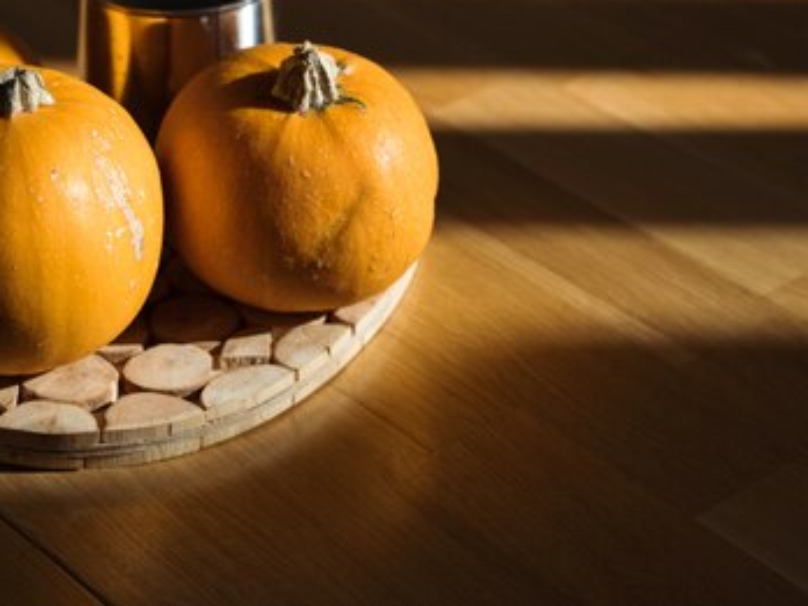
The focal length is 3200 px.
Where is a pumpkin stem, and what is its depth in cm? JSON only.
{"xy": [309, 80], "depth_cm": 111.1}
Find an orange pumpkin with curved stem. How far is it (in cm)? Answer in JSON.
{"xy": [3, 221], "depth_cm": 106.6}
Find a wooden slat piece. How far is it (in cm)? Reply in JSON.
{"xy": [47, 426], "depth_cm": 108.8}
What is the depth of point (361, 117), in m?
1.11
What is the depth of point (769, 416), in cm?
112.1
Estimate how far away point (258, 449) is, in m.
1.11
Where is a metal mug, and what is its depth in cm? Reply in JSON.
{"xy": [168, 8], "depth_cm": 118.2}
